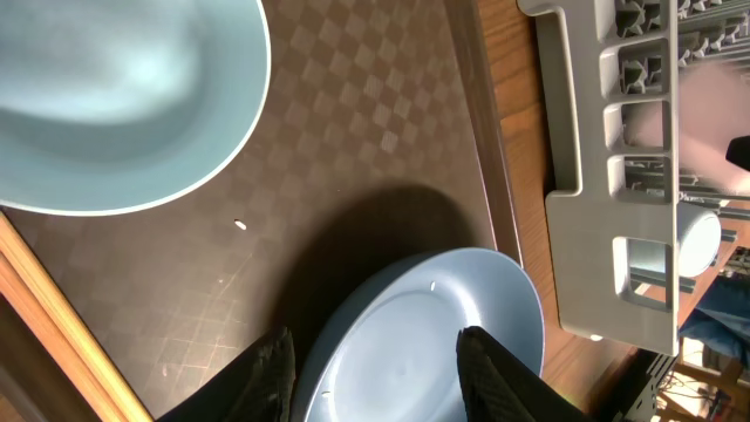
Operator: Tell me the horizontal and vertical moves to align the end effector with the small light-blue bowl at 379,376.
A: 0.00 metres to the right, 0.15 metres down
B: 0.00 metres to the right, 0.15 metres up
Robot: A: 0.00 metres to the right, 0.15 metres down
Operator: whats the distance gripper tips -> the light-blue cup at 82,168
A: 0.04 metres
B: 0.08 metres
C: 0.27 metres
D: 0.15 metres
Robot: D: 0.15 metres
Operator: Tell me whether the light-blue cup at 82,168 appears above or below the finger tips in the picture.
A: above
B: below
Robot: A: above
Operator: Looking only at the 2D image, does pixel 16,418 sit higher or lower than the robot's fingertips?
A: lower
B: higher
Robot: A: lower
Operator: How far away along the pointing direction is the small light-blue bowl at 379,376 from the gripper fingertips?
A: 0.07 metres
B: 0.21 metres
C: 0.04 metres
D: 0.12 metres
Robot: D: 0.12 metres
